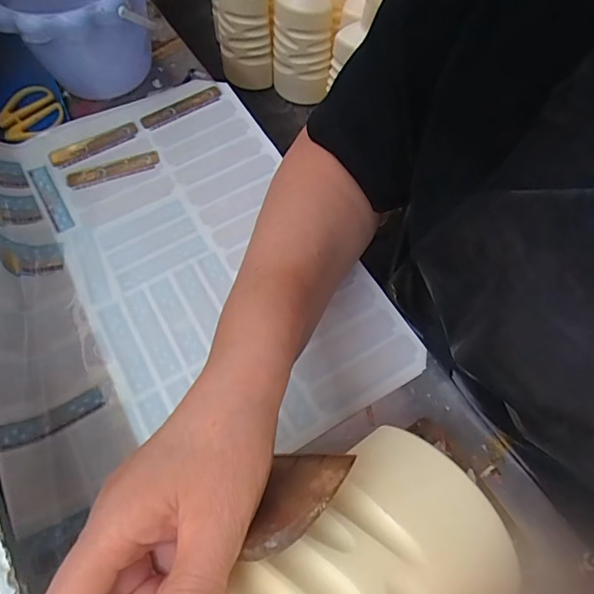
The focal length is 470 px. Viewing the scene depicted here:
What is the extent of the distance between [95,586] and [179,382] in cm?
19.9

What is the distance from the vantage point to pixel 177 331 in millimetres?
394

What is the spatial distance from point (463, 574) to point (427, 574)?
1.5 centimetres

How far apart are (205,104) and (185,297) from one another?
23.4 centimetres

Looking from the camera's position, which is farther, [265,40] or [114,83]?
[265,40]

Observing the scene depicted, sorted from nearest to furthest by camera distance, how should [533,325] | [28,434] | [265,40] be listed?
[533,325] < [28,434] < [265,40]

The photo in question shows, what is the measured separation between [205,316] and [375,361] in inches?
5.84

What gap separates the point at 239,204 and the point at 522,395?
0.297 meters

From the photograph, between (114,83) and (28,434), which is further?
(114,83)

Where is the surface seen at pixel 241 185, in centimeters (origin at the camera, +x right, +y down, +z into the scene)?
(-5.5, -11.1, 46.1)

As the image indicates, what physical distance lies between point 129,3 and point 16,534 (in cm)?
43.0

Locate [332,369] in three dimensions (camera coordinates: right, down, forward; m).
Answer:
(0.028, 0.059, 0.381)

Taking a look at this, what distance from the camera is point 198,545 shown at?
18.6cm

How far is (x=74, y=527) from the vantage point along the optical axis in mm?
332

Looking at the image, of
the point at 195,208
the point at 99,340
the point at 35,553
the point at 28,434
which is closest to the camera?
the point at 35,553

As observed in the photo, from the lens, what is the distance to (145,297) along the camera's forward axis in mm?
410

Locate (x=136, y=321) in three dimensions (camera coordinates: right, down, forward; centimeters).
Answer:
(-13.8, 2.0, 39.9)

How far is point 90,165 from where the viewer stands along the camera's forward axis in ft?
1.540

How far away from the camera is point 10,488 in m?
0.329

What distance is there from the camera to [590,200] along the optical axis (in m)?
0.210

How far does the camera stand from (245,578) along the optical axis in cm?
19.8

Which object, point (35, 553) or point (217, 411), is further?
point (35, 553)

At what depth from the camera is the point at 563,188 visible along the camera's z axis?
21.7cm
